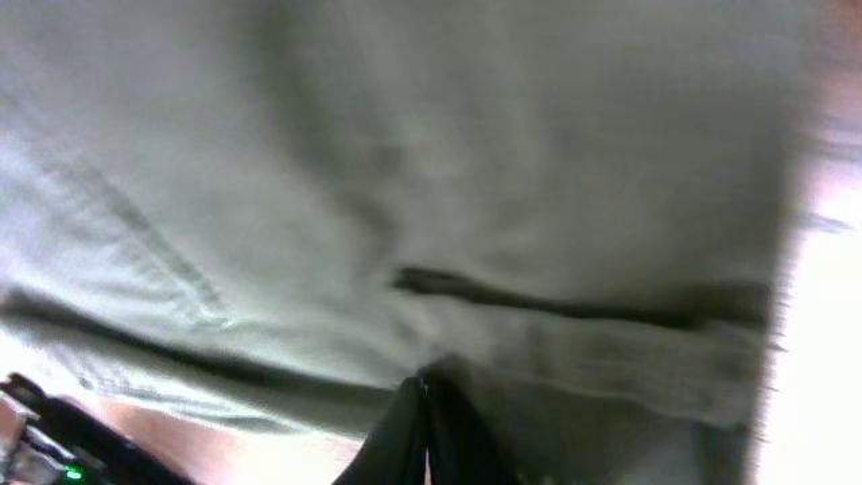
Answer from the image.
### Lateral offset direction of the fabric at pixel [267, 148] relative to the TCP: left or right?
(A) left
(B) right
A

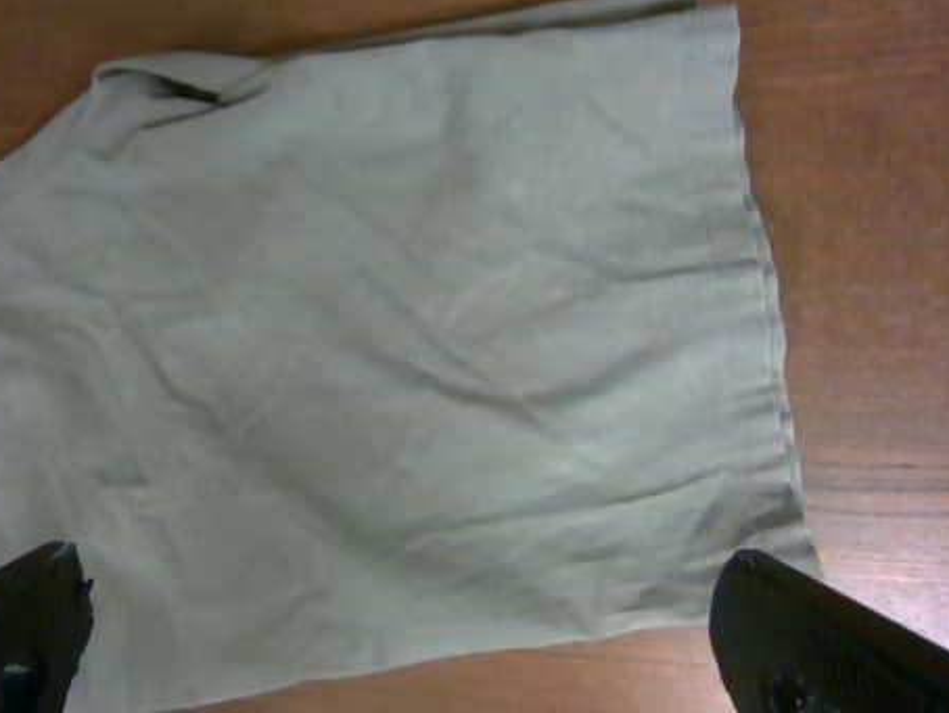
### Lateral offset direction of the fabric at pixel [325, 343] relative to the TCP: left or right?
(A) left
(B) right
A

